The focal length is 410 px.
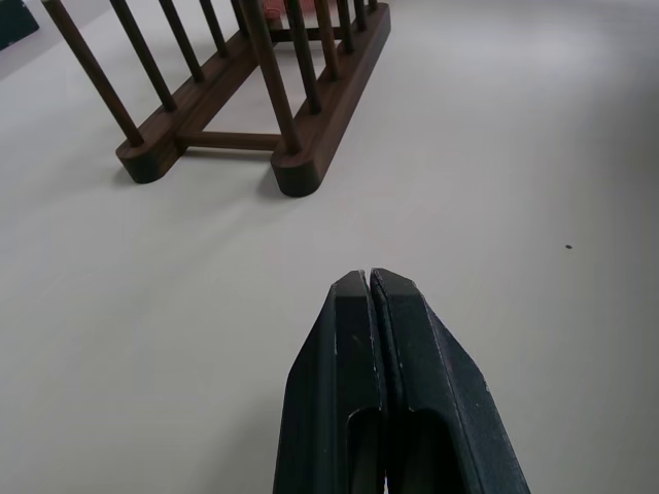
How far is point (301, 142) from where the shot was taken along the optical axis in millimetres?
203

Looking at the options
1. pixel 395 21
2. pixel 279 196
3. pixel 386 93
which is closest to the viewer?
pixel 279 196

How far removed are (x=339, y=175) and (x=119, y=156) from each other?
0.413ft

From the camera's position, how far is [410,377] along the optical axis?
0.06 meters

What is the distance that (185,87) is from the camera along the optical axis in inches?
10.82

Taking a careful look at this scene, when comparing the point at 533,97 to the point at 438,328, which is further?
the point at 533,97

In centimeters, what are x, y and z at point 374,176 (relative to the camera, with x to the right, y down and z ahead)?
(2.3, -3.8, 21.1)

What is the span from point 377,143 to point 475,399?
0.19 meters

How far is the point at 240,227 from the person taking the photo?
0.20m

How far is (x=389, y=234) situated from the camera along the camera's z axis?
0.18m

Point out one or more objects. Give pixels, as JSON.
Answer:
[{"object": "rack", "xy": [258, 114]}]

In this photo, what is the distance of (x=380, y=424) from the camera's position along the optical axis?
2.38 inches

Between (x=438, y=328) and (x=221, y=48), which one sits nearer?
(x=438, y=328)

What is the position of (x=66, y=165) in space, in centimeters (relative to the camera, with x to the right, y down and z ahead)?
(-17.6, -5.6, 27.0)

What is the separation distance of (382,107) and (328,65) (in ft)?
0.14

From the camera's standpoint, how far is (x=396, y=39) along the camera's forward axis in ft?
1.04

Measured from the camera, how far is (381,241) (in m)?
0.18

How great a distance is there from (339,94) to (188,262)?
129 millimetres
